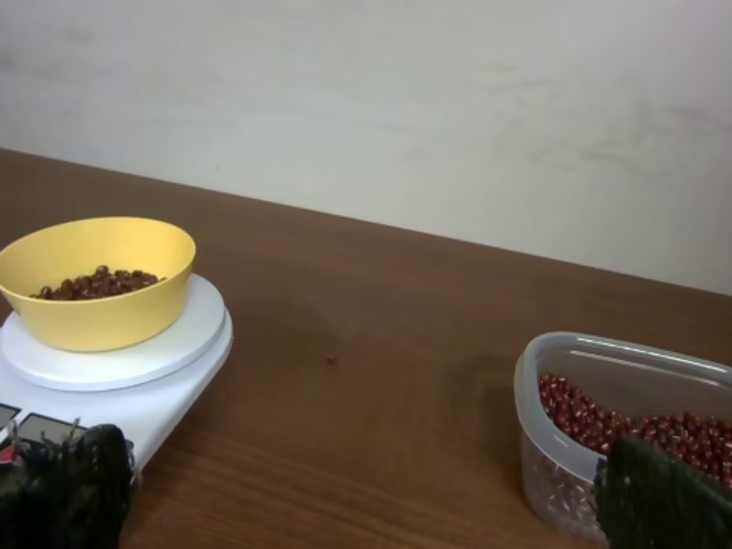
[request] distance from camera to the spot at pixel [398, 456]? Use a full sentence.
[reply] The camera is separated from the spot at pixel [398, 456] by 31.4 cm.
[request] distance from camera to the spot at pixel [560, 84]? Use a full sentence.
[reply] The camera is separated from the spot at pixel [560, 84] by 52.3 cm.
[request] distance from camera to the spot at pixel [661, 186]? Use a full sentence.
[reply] The camera is separated from the spot at pixel [661, 186] by 54.4 cm.
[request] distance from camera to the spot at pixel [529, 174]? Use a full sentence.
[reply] The camera is separated from the spot at pixel [529, 174] by 57.1 cm.
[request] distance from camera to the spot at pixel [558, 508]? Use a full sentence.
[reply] The camera is separated from the spot at pixel [558, 508] by 26.8 cm.
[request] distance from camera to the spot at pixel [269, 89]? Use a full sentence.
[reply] The camera is separated from the spot at pixel [269, 89] by 59.7 cm.
